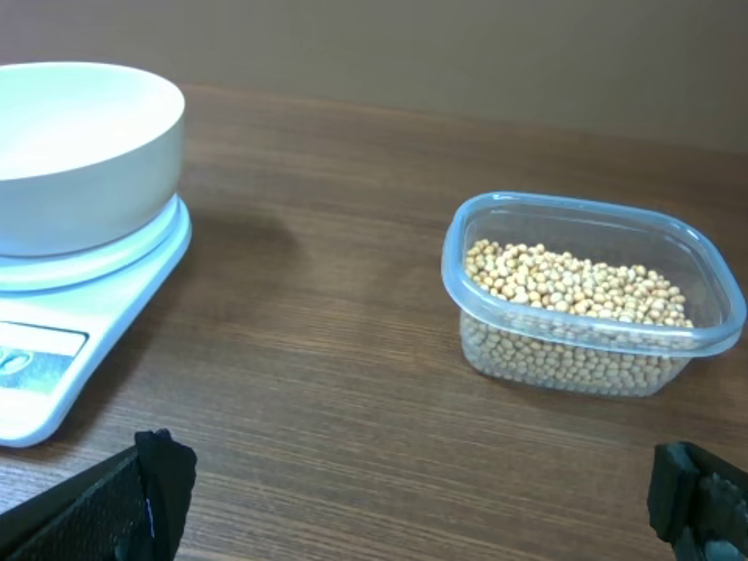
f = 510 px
Please say whether the white bowl located at (55, 133) lies to the right of the robot's hand. Format: JSON
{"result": false}

Please say whether the white scale located at (30, 314) lies to the right of the robot's hand. Format: JSON
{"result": false}

After a 0.3 m push forward along its pointing axis, is the end effector still shy of the white scale located at (30, 314)? Format: JSON
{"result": false}

Would moving the gripper 0.2 m in its pointing direction leave it still before the white bowl located at (55, 133)? Format: JSON
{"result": true}

